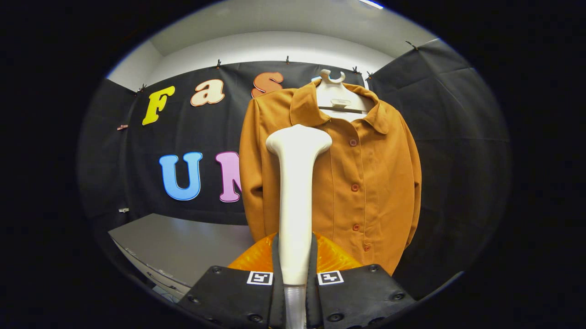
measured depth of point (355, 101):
31.5 cm
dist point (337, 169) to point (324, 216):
10.5 cm
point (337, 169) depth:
27.9 cm
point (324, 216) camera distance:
26.6 cm
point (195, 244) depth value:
26.9 cm
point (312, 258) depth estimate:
8.4 cm
